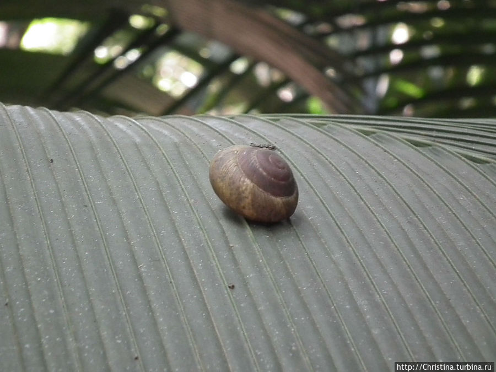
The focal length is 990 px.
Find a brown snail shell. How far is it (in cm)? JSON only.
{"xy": [254, 182], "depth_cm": 28.9}
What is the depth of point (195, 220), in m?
0.295
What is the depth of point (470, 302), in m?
0.278
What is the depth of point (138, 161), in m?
0.315
